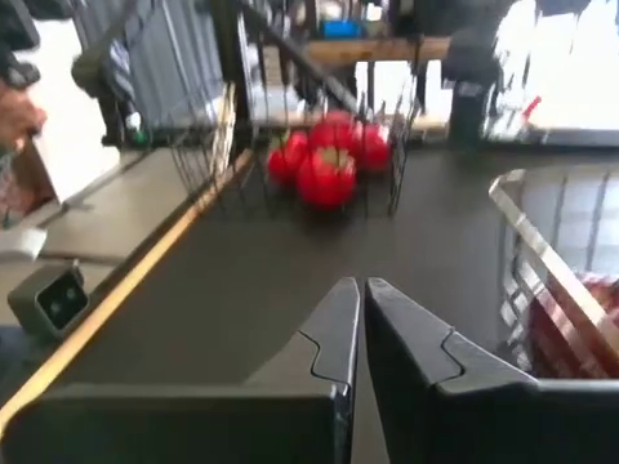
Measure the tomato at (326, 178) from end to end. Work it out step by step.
Real size ≈ 7.4 cm
Opposite edges: (326, 148), (326, 208)
Size in pixels = 208 − 148 = 60 px
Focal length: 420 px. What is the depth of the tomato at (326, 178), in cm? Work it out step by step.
Distance from the camera = focal length × real size / size in pixels = 420 × 7.4 / 60 = 51.8 cm
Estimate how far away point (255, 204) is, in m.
0.555
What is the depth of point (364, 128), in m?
0.557
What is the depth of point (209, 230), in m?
0.505
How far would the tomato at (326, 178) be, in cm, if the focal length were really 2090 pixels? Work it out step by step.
Distance from the camera = focal length × real size / size in pixels = 2090 × 7.4 / 60 = 257.8 cm
